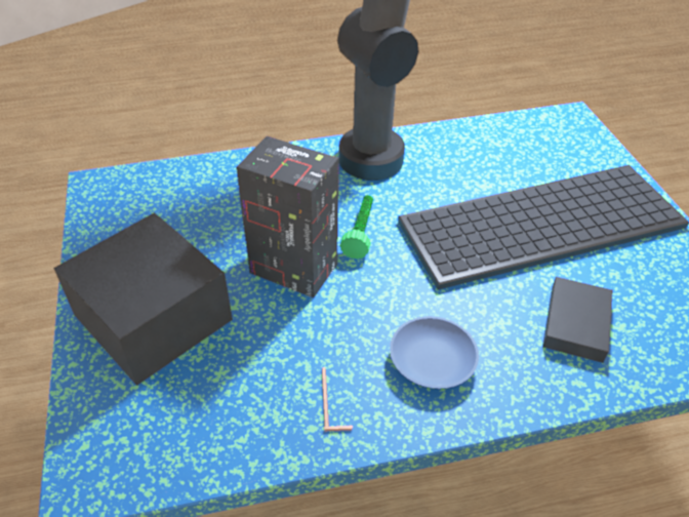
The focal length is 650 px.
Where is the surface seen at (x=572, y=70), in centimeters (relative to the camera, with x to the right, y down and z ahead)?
(82.2, -67.9, 239.6)

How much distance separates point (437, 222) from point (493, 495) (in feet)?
2.204

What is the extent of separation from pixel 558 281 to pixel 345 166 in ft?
1.116

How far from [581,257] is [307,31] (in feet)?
6.626

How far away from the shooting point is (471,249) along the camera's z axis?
0.826 meters

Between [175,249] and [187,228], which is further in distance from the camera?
[187,228]

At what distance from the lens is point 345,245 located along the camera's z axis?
2.697 feet

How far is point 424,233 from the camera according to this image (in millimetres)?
850

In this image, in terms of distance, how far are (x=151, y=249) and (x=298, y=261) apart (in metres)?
0.167

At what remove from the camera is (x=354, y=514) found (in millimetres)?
1240

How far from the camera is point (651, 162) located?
2.017 metres

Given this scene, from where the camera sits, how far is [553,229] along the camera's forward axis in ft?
2.819

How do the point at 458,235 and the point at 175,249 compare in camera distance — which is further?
the point at 458,235

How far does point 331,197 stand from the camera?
0.728 metres

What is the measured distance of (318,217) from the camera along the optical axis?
0.711m

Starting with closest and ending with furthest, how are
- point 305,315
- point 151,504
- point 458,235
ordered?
1. point 151,504
2. point 305,315
3. point 458,235

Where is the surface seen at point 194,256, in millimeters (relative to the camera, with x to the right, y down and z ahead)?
(-166, -2, 717)
